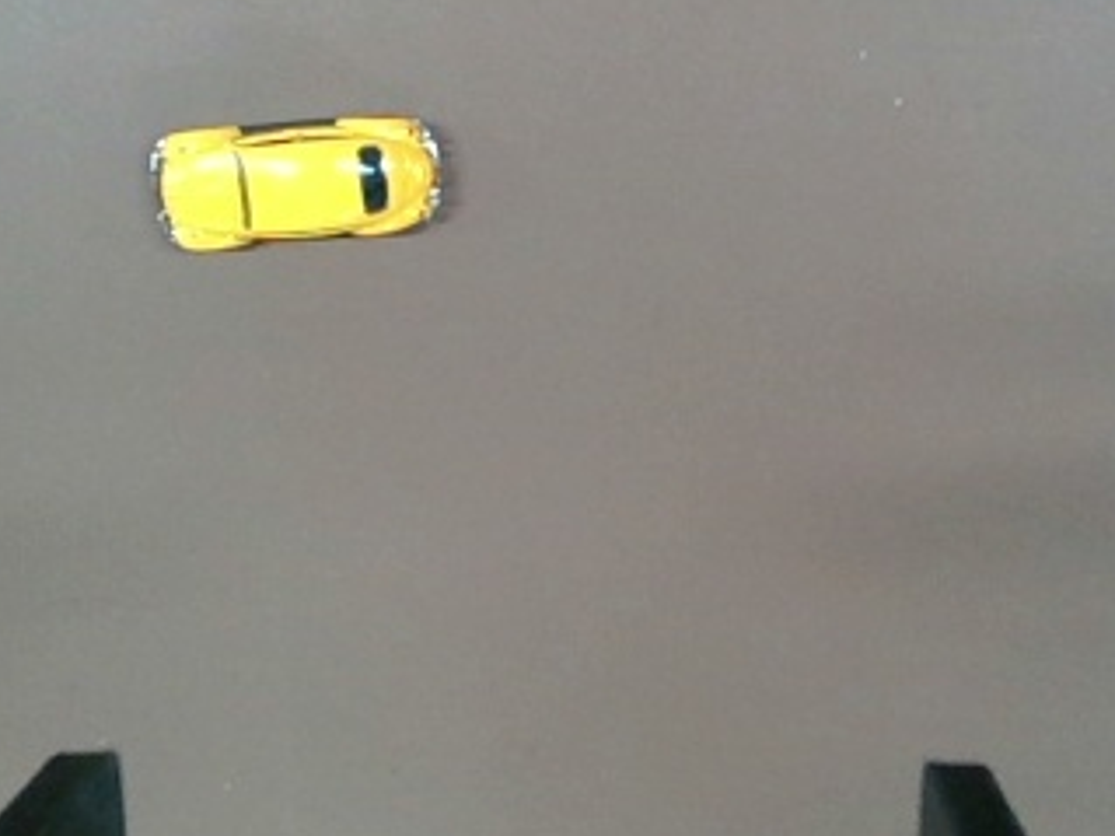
At full length, the yellow beetle car measures close to 0.108m.
The width across the yellow beetle car works out to 0.044m.
The camera sees the yellow beetle car at a depth of 0.514m.
